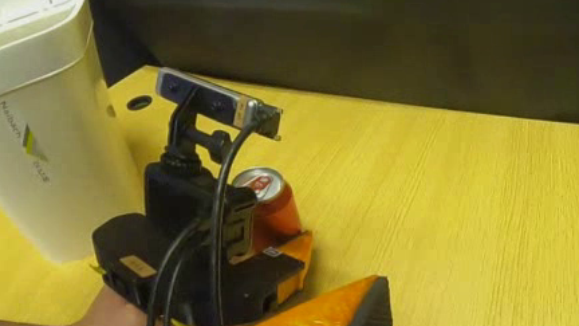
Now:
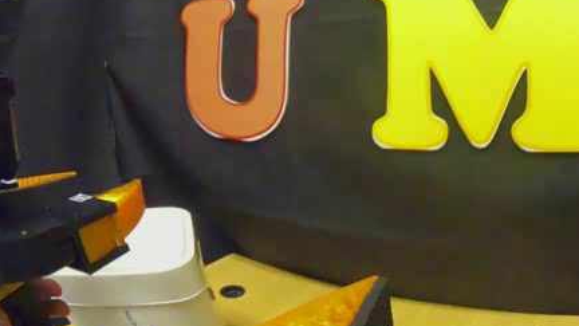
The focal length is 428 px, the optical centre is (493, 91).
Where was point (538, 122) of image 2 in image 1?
out of view
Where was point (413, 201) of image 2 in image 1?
out of view
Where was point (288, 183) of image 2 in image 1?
out of view
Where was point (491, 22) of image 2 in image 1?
out of view
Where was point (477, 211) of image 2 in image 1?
out of view
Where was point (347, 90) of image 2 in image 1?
out of view
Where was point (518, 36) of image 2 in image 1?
out of view
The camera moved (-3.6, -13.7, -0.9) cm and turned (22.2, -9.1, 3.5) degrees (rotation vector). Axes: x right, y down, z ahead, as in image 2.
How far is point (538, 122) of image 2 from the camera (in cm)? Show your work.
Same point in image 1: out of view, so can't triangulate
Depth by eye ≈ 55.5 cm
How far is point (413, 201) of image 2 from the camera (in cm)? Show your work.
Same point in image 1: out of view, so can't triangulate
Depth by eye ≈ 61.6 cm
